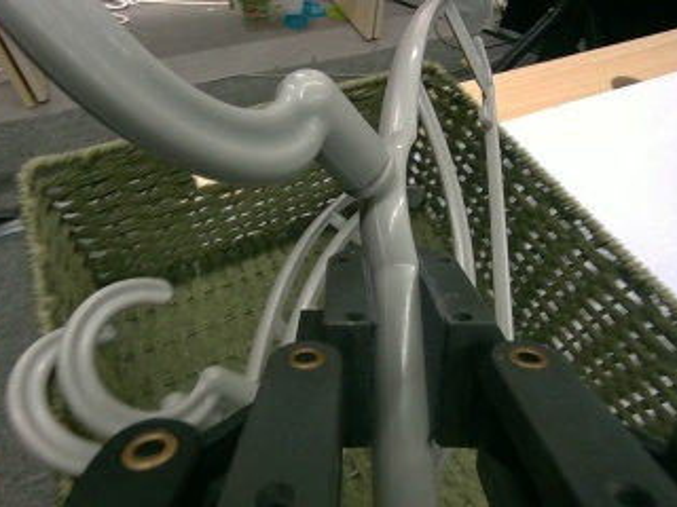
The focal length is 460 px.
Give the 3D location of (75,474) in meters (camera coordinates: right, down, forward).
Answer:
(-0.086, 0.072, 0.151)

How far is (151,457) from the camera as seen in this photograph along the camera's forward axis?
59 mm

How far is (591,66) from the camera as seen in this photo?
0.571 m

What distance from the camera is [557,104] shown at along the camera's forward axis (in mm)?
515

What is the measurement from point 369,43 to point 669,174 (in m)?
1.562

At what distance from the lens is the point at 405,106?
0.113 m

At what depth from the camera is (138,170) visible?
26.1 cm

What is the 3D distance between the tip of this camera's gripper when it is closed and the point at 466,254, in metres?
0.120

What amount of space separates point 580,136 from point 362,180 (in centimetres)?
45.4

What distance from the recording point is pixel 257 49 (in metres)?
1.715

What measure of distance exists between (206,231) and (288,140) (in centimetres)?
26.7

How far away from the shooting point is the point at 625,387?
0.783 feet

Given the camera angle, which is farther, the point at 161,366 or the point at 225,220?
the point at 225,220

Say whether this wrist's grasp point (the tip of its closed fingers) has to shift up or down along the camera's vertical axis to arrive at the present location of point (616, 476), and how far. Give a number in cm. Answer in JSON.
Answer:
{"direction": "down", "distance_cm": 1.7}

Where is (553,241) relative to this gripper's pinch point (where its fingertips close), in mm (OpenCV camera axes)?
(107, -14, 138)

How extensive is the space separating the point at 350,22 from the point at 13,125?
4.151ft

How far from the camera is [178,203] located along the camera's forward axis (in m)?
0.293

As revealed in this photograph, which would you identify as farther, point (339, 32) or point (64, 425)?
point (339, 32)

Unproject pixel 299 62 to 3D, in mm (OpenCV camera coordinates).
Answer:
(-143, -701, 1678)

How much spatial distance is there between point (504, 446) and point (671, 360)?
19.4cm

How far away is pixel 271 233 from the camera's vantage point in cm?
35.3

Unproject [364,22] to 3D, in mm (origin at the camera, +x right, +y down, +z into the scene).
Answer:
(103, -906, 1783)

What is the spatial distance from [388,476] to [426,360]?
0.068 ft

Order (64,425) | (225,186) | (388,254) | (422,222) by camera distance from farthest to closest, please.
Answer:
1. (422,222)
2. (225,186)
3. (64,425)
4. (388,254)

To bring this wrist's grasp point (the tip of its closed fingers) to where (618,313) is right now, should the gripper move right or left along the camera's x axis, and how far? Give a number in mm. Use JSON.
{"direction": "right", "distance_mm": 129}

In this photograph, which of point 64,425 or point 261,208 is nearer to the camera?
point 64,425

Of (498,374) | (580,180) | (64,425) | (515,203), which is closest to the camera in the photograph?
(498,374)
